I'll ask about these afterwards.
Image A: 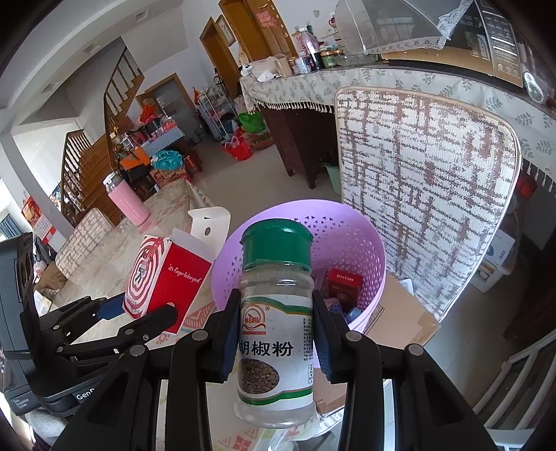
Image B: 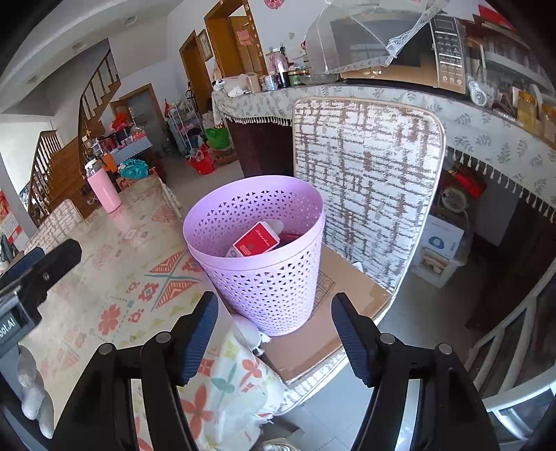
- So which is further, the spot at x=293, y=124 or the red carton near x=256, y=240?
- It's the spot at x=293, y=124.
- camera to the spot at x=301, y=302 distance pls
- Depth: 34 cm.
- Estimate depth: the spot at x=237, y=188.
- 39 cm.
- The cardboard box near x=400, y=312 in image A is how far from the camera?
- Looks like 37 cm.
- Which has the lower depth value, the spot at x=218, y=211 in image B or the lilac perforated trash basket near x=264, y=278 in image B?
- the lilac perforated trash basket near x=264, y=278 in image B
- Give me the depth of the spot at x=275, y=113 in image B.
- Roughly 102 cm from the viewpoint.
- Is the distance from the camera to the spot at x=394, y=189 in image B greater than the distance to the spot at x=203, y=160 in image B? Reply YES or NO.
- NO.
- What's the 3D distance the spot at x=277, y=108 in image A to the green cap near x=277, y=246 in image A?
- Approximately 139 cm.
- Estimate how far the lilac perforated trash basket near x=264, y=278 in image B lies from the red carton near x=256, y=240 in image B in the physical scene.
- Around 12 cm.
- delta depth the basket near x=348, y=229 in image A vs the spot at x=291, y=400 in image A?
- It's 22 cm deeper.
